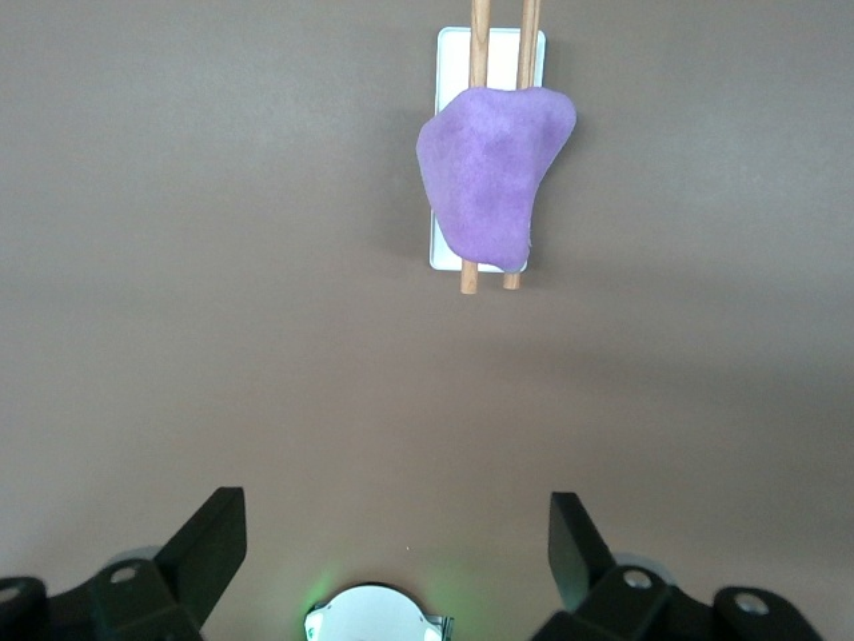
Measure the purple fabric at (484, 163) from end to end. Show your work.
Actual span ≈ 13.3 cm
Edge pixels: (454, 251), (510, 91)
Span in the image = √((510 − 454)² + (251 − 91)²) = 170 px
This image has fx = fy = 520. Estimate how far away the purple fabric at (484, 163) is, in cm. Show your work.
Depth = focal length × actual span ÷ span in the image = 520 × 13.3 ÷ 170 = 40.7 cm
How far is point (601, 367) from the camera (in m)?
0.59
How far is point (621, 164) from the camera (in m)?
0.54
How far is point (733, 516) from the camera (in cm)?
63.5
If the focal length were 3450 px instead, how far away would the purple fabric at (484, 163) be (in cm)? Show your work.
Depth = focal length × actual span ÷ span in the image = 3450 × 13.3 ÷ 170 = 269.9 cm
